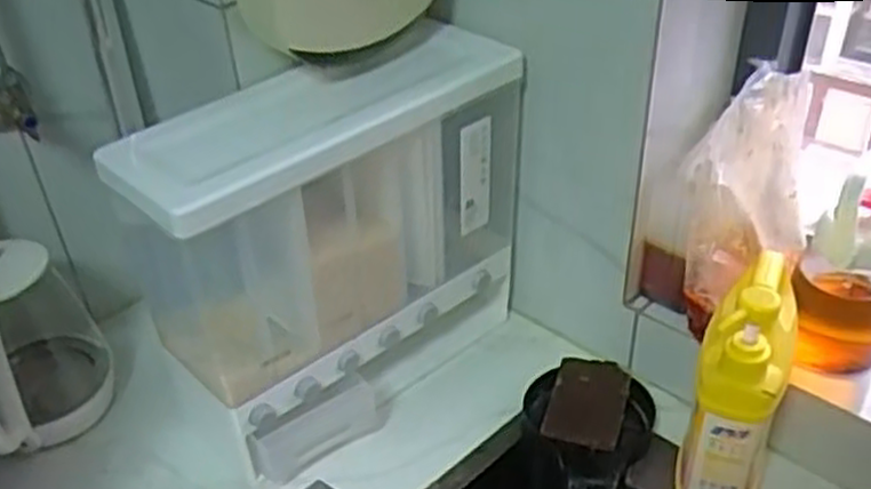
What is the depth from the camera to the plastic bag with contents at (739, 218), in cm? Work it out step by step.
Opposite edges: (804, 72), (697, 339)
Physical span parallel to the image plane ≈ 26.7 cm
Span in the image = sqrt((804 - 697)^2 + (339 - 72)^2) = 288 px
Focal length ≈ 850 px
Depth = focal length * physical span / span in the image = 850 * 26.7 / 288 = 78.8 cm
